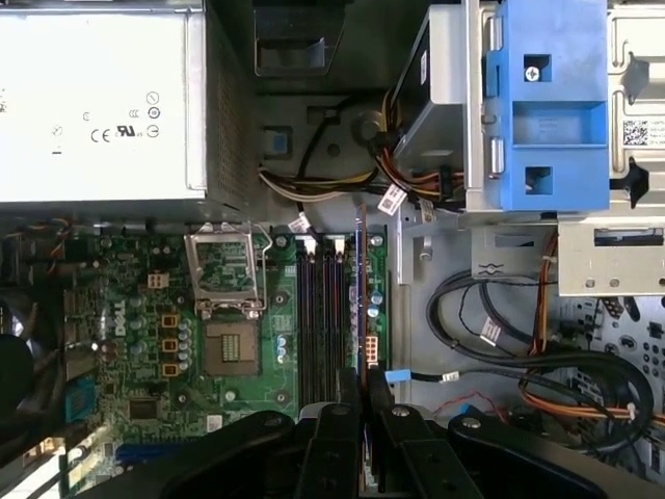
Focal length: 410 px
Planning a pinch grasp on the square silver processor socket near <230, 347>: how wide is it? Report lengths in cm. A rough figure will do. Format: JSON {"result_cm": 4}
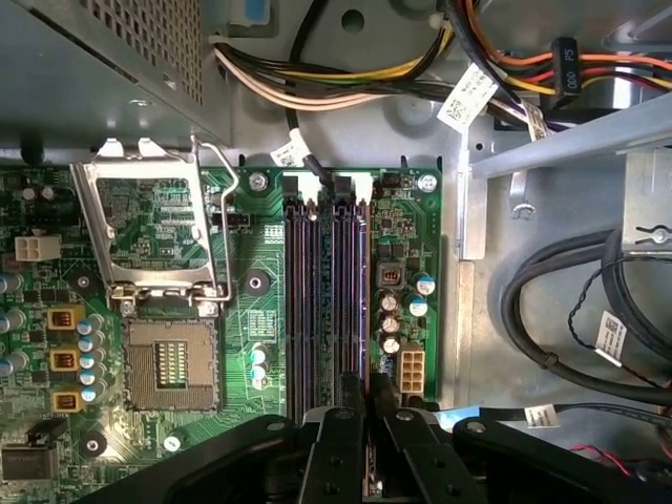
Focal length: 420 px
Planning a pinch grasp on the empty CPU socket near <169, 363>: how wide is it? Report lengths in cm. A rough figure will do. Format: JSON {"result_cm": 4}
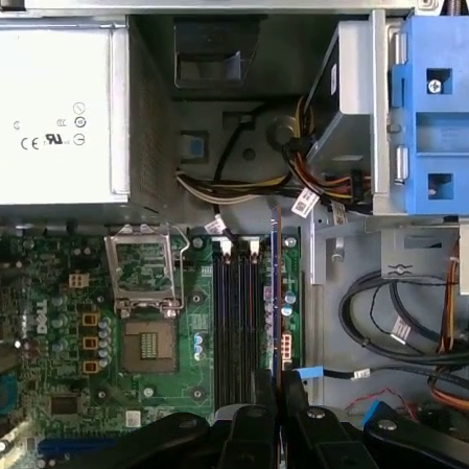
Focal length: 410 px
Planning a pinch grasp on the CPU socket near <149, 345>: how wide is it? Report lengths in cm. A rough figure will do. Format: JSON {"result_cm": 4}
